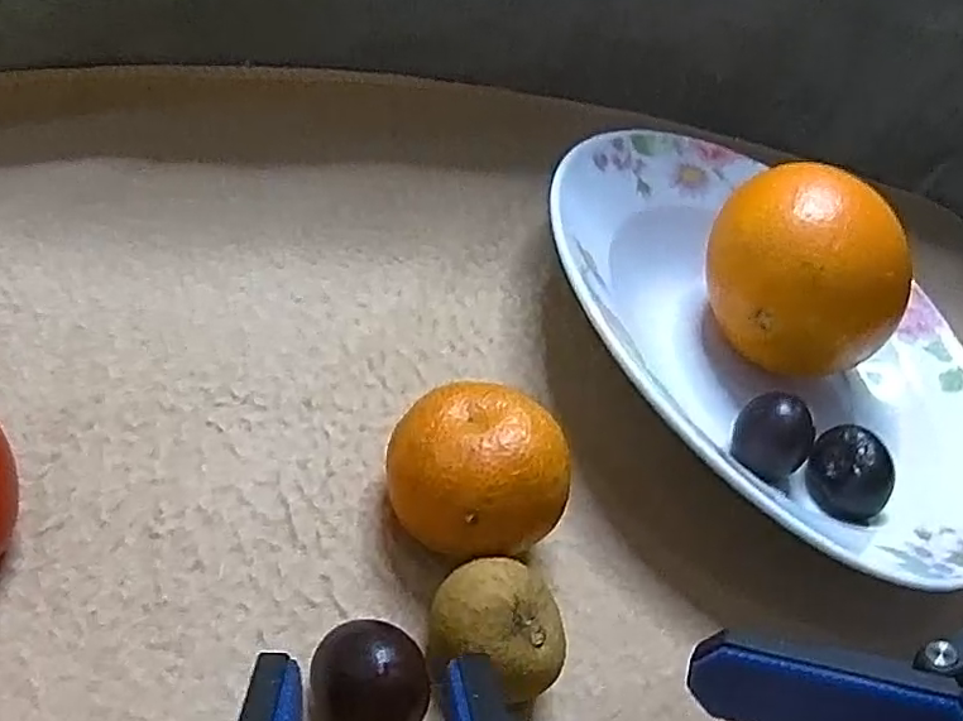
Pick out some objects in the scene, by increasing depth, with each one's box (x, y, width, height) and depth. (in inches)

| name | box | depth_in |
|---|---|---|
| small orange fruit | [385, 381, 186, 178] | 5.6 |
| small orange fruit | [706, 163, 206, 215] | 7.0 |
| dark purple grape | [729, 391, 87, 96] | 7.2 |
| dark purple grape | [805, 424, 90, 100] | 7.2 |

